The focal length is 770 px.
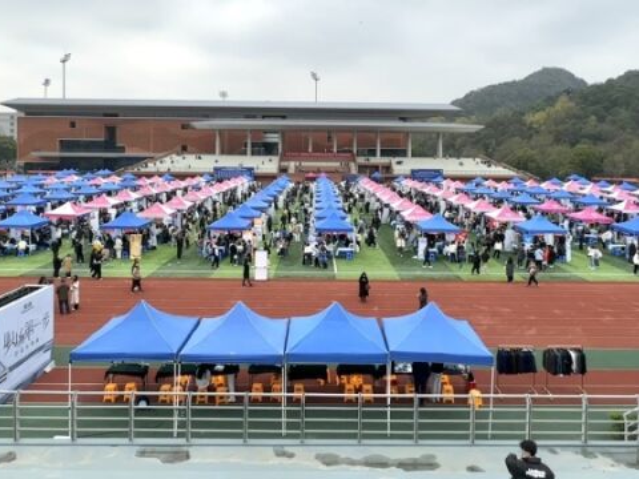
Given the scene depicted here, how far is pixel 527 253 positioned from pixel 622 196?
865 inches

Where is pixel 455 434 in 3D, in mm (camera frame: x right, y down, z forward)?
(2057, 2940, 11631)

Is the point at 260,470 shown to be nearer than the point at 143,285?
Yes

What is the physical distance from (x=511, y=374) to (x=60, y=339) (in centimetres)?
1057

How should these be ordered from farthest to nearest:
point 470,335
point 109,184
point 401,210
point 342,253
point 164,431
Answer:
point 109,184
point 401,210
point 342,253
point 470,335
point 164,431

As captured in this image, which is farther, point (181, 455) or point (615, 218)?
point (615, 218)

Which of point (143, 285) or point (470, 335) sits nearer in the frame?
point (470, 335)

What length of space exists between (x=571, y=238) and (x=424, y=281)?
44.4 feet

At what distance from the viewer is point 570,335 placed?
19399mm

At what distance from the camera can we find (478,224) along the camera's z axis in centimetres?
4233

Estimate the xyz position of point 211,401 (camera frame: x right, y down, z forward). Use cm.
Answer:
(-189, 281, 1345)

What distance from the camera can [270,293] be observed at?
24.9 m

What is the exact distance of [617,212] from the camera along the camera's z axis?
43.4 metres

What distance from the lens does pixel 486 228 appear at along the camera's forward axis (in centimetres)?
3983

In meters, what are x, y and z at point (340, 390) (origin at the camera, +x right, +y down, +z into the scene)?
(0.38, 2.80, 14.33)

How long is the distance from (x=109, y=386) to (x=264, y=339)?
2.81 metres

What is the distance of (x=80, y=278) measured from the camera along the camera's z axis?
2701cm

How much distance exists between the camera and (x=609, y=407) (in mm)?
12826

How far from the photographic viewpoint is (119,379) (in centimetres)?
1471

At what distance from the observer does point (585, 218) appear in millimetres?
36798

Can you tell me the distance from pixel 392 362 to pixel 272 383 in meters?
2.25

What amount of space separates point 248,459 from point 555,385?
7177 millimetres

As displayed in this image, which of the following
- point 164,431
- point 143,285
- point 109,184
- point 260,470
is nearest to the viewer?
point 260,470
